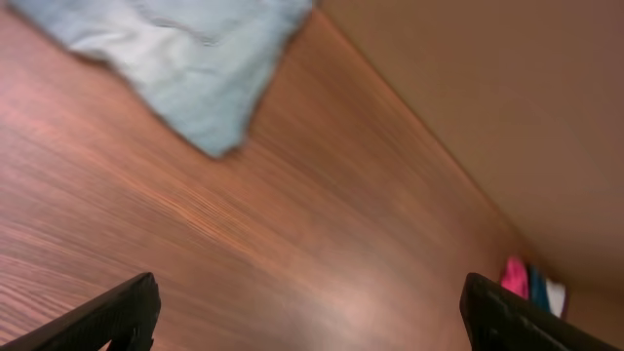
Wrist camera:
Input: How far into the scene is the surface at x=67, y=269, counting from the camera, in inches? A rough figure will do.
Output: 12 in or so.
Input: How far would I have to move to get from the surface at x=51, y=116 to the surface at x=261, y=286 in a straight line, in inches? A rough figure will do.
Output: Looks like 12 in.
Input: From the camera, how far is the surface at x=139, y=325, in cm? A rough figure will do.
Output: 9 cm from the camera.
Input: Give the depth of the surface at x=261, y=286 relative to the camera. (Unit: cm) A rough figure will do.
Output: The camera is 41 cm from the surface at x=261, y=286.
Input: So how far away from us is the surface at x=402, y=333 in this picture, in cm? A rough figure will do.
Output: It's 55 cm away.
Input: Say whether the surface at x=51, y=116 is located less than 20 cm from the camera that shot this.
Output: No.
